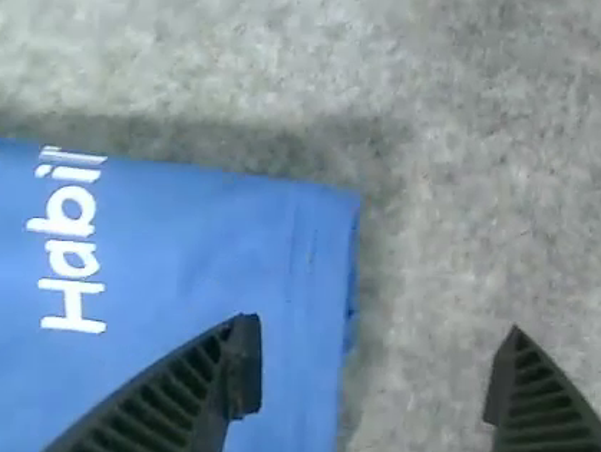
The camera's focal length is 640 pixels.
### For the log: distance between the surface at <253, 20> and the surface at <185, 280>?
~0.084 m

### Based on this photo, what's the distance between the surface at <310, 207> and the surface at <211, 151>?
~0.042 m

### Estimate how far the surface at <471, 449> lies from the surface at <431, 91> in the physical scene.
~0.133 m

### Is it the surface at <310, 207> or the surface at <471, 449> that's farther from the camera?
The surface at <471, 449>

### Range to the surface at <370, 418>?
~0.238 m

